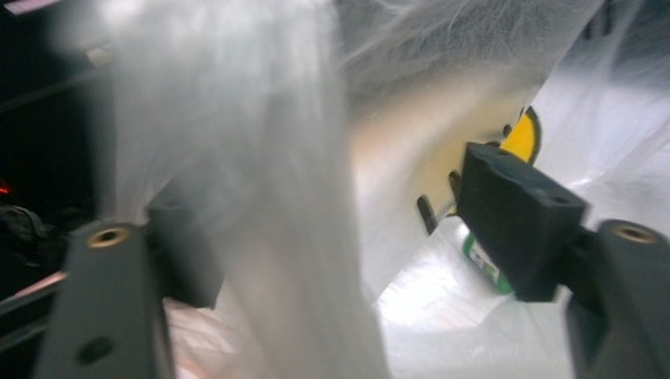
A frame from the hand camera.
The spot at 75,135 and the spot at 7,259: which is further from the camera?
A) the spot at 7,259 B) the spot at 75,135
B
How far off is the spot at 621,196 from whoever took this picture?
A) 20.8 centimeters B) 45.9 centimeters C) 14.0 centimeters D) 30.9 centimeters
D
The spot at 48,30 is how far from the camera?
A) 720.9 centimeters B) 119.5 centimeters C) 396.0 centimeters D) 217.5 centimeters
B
Compute the depth of the spot at 33,255 in camera coordinates.
A) 131.6 centimeters B) 192.1 centimeters C) 90.1 centimeters
A
Estimate the camera's range to the spot at 19,269.
A) 271.2 centimeters B) 180.2 centimeters C) 119.8 centimeters D) 79.6 centimeters
C
How much distance separates the camera from the spot at 37,57?
A) 123.0 centimeters B) 172.5 centimeters
A
